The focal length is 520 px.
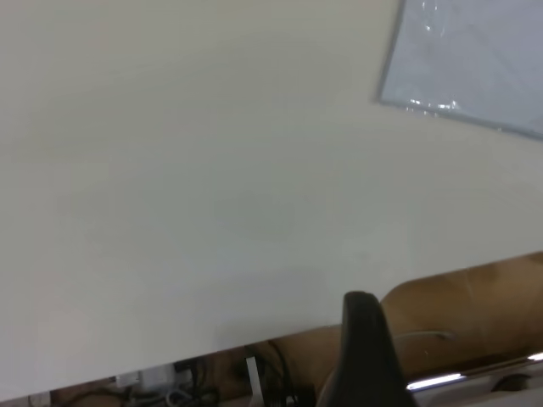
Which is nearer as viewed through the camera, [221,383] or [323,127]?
[323,127]

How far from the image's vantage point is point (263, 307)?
0.513 meters

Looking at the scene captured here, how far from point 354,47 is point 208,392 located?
0.920 metres

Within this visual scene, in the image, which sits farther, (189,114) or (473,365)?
(473,365)

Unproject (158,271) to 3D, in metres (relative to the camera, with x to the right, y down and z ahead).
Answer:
(-0.120, 0.063, 0.525)

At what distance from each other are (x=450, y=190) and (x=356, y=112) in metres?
0.124

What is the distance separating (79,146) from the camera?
55.2 cm

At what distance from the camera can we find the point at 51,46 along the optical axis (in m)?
0.574

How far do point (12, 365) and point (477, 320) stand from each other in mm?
1007

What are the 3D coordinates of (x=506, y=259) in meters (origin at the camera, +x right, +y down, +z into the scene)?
(0.224, 0.049, 0.513)

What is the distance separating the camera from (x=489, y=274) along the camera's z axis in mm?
1230

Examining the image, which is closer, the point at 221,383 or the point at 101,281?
the point at 101,281

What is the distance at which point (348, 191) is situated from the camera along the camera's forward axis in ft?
1.742

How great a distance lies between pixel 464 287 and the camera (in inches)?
48.24

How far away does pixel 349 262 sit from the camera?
518 millimetres

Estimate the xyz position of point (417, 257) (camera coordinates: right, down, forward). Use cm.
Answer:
(13.9, 4.7, 51.6)

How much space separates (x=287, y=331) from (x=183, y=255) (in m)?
0.129

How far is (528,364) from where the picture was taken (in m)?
0.914

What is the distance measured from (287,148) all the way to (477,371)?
0.632m

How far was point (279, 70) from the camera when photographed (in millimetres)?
557

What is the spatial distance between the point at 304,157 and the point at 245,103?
86 millimetres
